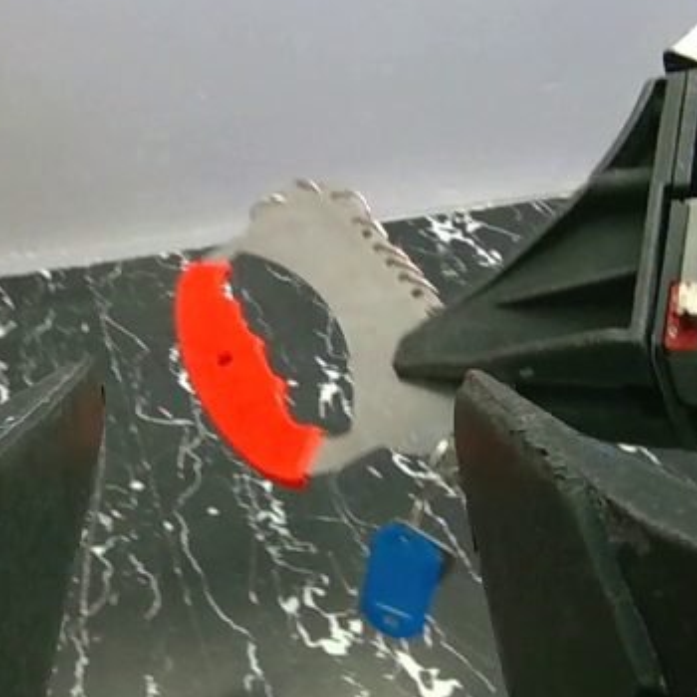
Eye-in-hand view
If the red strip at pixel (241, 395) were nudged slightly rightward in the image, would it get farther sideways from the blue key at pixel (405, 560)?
no
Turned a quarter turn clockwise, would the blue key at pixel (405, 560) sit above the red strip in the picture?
no
